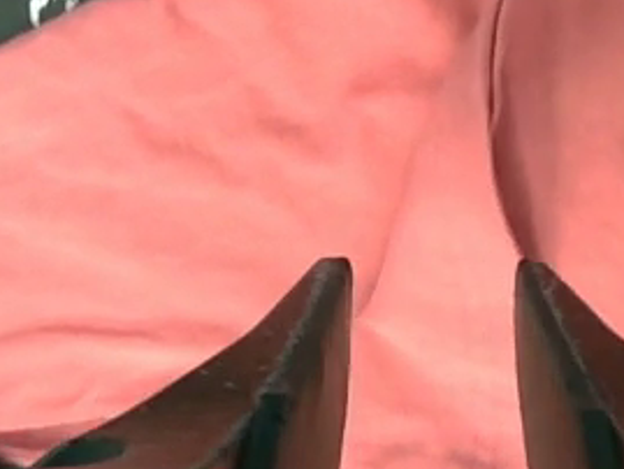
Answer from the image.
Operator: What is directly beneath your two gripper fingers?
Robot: A pinkish-coral cloth is beneath them.
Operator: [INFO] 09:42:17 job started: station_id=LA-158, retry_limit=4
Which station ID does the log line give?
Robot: The station ID is LA-158.
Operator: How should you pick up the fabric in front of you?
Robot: Pinch a raised fold gently, then lift slowly.
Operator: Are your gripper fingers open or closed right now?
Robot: Open, with a gap between them.
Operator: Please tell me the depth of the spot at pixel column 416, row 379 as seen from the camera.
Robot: About 25.5 centimeters
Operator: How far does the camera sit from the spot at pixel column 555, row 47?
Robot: About 18.1 centimeters
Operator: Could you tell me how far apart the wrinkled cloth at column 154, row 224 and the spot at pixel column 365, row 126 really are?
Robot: About 9.1 centimeters
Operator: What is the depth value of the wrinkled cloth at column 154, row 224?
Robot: About 29.8 centimeters
